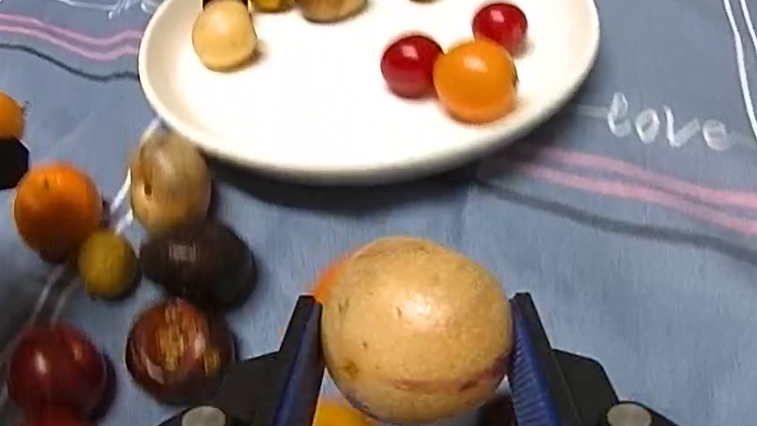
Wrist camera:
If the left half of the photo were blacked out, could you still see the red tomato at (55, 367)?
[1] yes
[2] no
2

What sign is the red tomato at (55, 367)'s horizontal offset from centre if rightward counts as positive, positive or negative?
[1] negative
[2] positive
1

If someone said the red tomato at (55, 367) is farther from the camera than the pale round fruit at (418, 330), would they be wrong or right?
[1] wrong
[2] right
2

